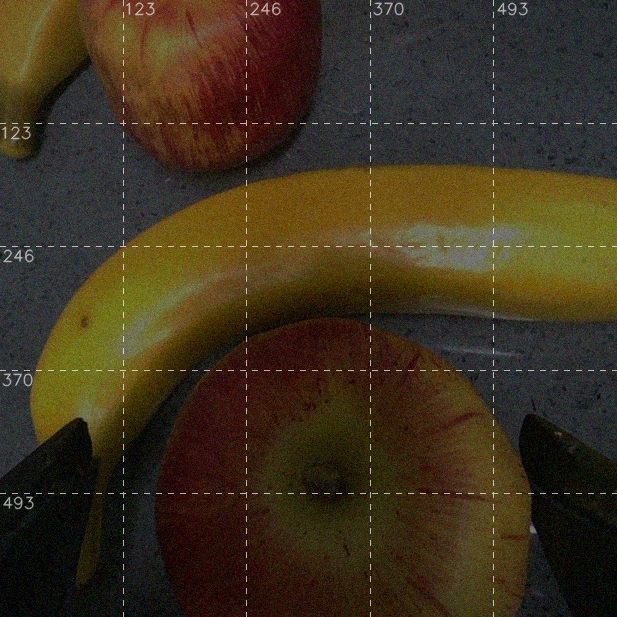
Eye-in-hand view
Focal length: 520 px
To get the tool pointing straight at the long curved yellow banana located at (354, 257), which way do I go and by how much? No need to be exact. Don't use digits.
right seventeen millimetres, up nineteen millimetres
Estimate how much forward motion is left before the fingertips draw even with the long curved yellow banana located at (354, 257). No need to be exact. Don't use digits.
thirty-eight millimetres
